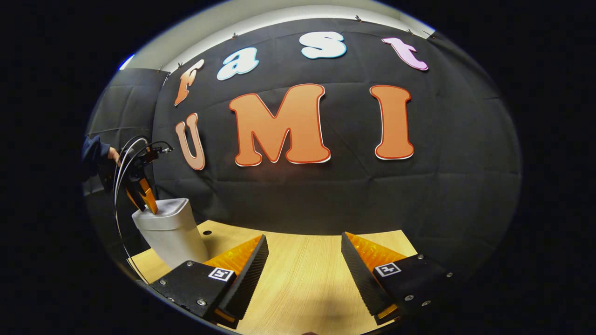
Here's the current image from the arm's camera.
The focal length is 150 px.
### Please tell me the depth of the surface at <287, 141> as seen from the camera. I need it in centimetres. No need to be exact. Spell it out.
Fifty centimetres.

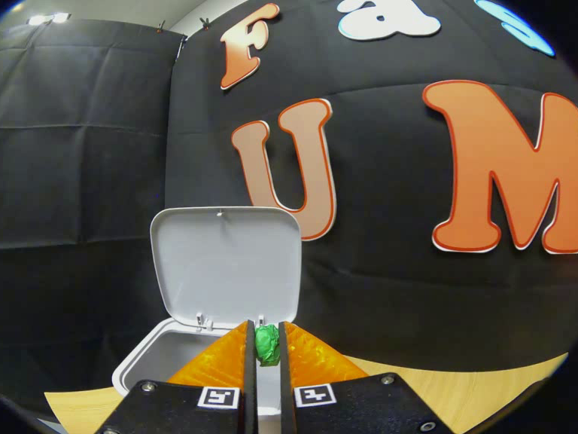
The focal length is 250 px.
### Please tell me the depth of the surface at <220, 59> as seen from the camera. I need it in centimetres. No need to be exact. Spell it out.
Fifty-seven centimetres.

